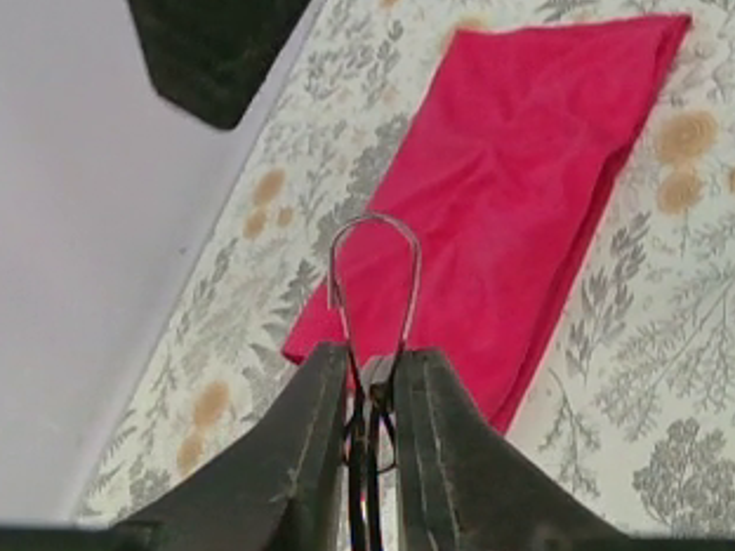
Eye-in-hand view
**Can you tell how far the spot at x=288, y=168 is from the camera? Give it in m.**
Close to 0.834 m.

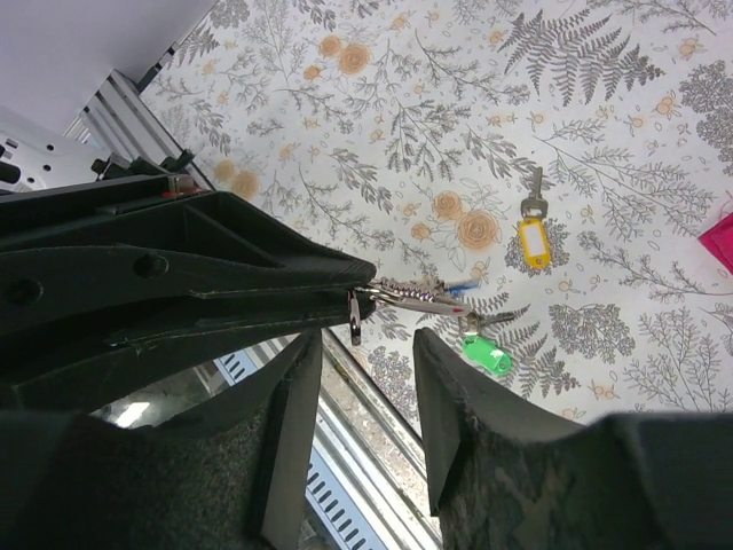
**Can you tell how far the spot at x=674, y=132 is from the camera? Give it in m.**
Close to 0.401 m.

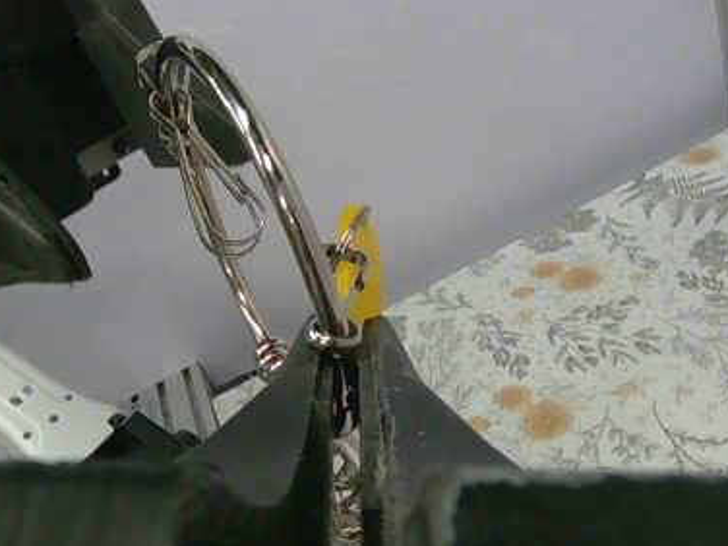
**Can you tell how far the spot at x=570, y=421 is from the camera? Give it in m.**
Close to 0.568 m.

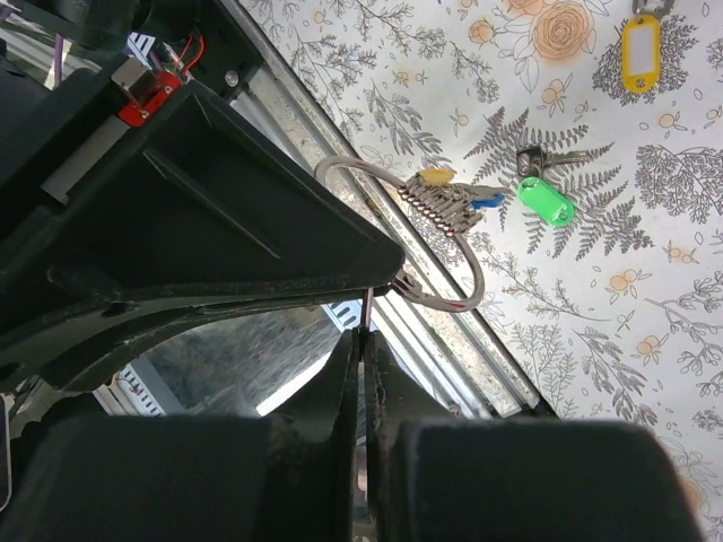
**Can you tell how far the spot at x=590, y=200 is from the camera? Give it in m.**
Close to 0.339 m.

